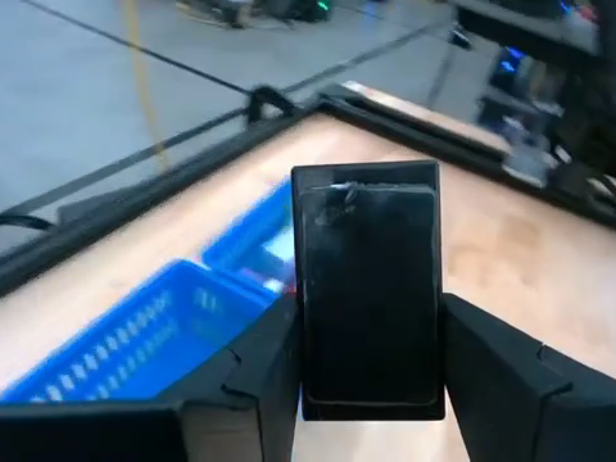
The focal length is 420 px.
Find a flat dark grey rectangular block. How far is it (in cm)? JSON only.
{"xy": [371, 289], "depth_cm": 9.6}
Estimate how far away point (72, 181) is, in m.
1.772
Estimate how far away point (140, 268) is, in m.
0.337
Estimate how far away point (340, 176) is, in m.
0.096
